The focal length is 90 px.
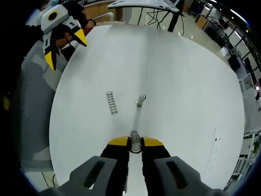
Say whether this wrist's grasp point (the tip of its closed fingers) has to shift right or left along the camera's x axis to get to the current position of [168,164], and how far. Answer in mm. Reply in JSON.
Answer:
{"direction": "right", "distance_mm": 23}

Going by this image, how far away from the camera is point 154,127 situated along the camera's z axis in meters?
0.19

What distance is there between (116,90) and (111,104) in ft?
0.12

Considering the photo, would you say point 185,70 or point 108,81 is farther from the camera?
point 185,70

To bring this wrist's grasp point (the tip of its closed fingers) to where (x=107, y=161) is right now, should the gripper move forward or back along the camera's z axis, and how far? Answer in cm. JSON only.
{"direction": "back", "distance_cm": 7.2}

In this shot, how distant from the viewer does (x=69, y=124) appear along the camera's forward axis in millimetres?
178

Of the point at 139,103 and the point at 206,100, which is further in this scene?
the point at 206,100

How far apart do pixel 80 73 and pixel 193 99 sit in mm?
348

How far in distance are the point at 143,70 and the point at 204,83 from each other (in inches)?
9.40

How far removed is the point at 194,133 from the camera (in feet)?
0.62

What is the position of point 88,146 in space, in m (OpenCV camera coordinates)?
(-0.112, 0.114, 0.168)

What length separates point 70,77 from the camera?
0.21m

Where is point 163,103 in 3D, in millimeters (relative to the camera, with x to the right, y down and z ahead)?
(75, 10, 207)

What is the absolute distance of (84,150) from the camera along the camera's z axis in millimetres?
164

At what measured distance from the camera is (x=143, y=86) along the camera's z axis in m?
0.22

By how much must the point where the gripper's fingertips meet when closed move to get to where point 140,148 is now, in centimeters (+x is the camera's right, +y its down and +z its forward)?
(0.4, -0.1, -3.0)

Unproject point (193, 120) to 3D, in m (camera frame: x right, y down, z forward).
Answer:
(0.169, 0.058, 0.199)

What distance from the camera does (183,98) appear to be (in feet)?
0.70

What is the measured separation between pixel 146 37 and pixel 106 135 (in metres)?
0.36

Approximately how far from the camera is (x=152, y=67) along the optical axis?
0.23m

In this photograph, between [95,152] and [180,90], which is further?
[180,90]

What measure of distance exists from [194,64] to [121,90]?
297 millimetres

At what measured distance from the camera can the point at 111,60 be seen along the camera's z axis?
0.23 m

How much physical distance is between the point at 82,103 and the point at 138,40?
28.6cm

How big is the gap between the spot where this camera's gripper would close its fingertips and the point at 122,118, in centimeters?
7.6
